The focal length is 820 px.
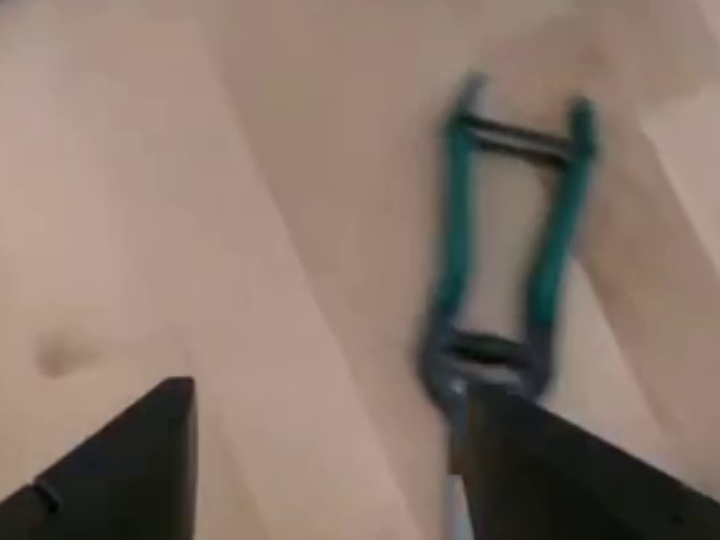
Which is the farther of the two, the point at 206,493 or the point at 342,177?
the point at 342,177

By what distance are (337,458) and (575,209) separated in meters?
0.121

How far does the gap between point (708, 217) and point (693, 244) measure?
13 mm

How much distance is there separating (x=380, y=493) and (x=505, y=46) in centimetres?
16.7

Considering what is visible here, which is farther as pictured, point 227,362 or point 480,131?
point 480,131

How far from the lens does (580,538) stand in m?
0.077

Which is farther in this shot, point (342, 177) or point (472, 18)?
point (472, 18)

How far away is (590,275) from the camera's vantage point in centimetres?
29.4

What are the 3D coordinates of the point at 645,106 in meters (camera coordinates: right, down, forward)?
(0.104, -0.060, 0.315)

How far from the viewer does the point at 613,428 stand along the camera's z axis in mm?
283

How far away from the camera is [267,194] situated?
277mm

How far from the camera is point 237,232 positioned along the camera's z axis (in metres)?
0.271

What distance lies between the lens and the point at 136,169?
0.269 m

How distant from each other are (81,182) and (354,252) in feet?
0.312

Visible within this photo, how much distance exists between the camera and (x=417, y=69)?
0.299m

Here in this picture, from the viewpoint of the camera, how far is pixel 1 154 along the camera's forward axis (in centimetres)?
26.1

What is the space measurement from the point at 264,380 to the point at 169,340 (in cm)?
3.4

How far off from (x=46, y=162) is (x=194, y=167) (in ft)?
0.163

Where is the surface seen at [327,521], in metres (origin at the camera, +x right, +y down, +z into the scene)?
(-0.011, 0.079, 0.256)

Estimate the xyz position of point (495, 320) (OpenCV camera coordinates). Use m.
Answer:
(0.045, 0.017, 0.283)

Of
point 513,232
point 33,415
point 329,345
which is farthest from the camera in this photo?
point 513,232

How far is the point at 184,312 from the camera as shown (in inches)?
10.31

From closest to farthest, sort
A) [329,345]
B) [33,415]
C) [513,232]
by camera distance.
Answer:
[33,415] → [329,345] → [513,232]
